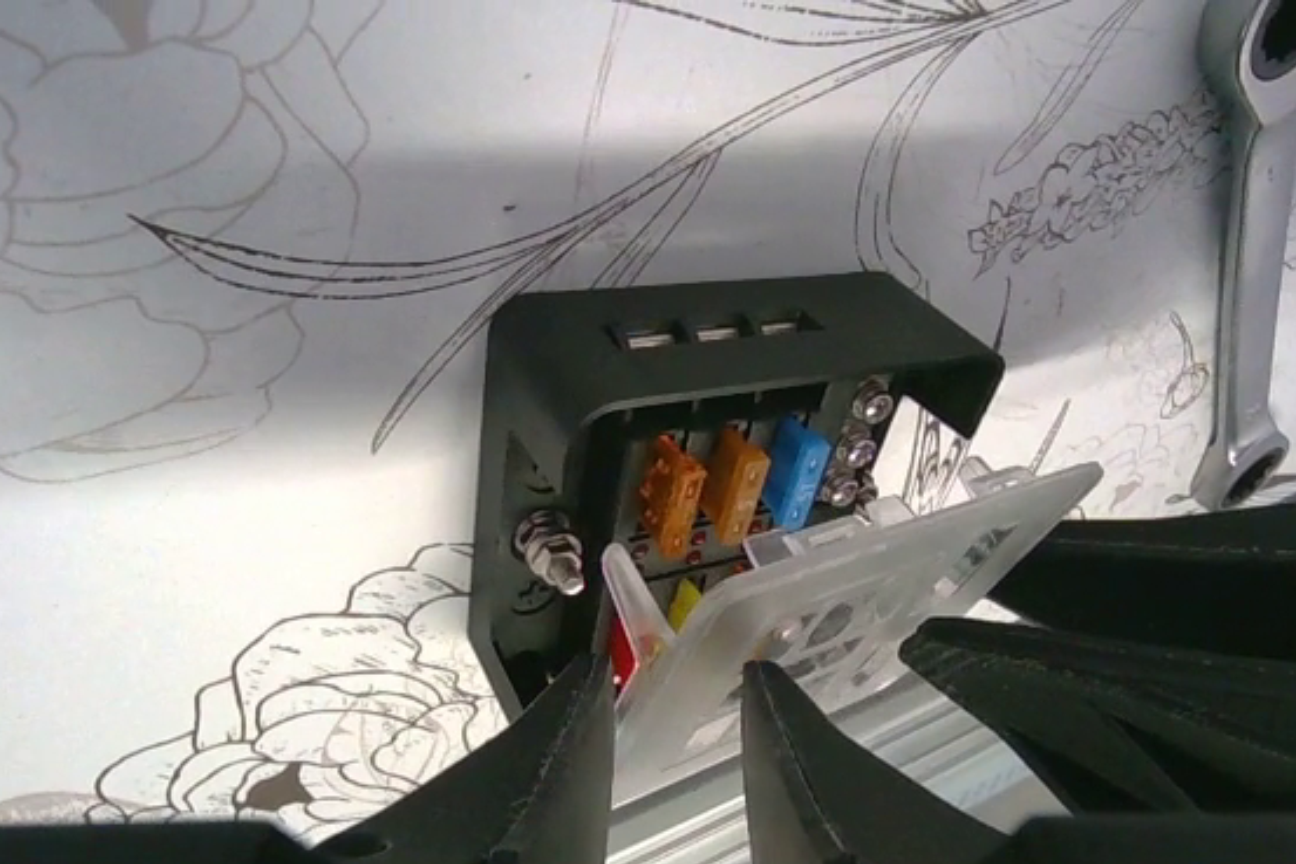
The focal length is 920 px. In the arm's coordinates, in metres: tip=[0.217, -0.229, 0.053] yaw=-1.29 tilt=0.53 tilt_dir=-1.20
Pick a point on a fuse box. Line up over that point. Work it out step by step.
Fuse box: pixel (898, 328)
Going straight down, the gripper lands at: (649, 675)
Error right in the image ≈ 0.064 m
Error up in the image ≈ 0.031 m
Image right, in the arm's axes = (cos(yaw), sin(yaw)) = (cos(-1.29), sin(-1.29)) = (0.277, -0.961)
Image up, in the arm's axes = (-sin(yaw), cos(yaw)) = (0.961, 0.277)
Move = error right × image right + error up × image up = 0.064 × (0.277, -0.961) + 0.031 × (0.961, 0.277) = (0.048, -0.053) m
Target = tip + move = (0.217, -0.229) + (0.048, -0.053) = (0.265, -0.282) m
Distance to move = √(0.048² + (-0.053)²) = 0.072 m
Lined up before the move (within 0.02 m)? 0.072 ≥ 0.02, so no
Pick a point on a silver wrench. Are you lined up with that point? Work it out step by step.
Silver wrench: pixel (1262, 258)
Going straight down, the gripper lands at: (649, 675)
Error right in the image ≈ 0.208 m
Error up in the image ≈ -0.003 m
Image right, in the arm's axes = (cos(yaw), sin(yaw)) = (cos(-1.29), sin(-1.29)) = (0.277, -0.961)
Image up, in the arm's axes = (-sin(yaw), cos(yaw)) = (0.961, 0.277)
Move = error right × image right + error up × image up = 0.208 × (0.277, -0.961) + (-0.003) × (0.961, 0.277) = (0.055, -0.201) m
Target = tip + move = (0.217, -0.229) + (0.055, -0.201) = (0.272, -0.430) m
Distance to move = √(0.055² + (-0.201)²) = 0.208 m
Lined up (within 0.02 m)? 0.208 ≥ 0.02, so no
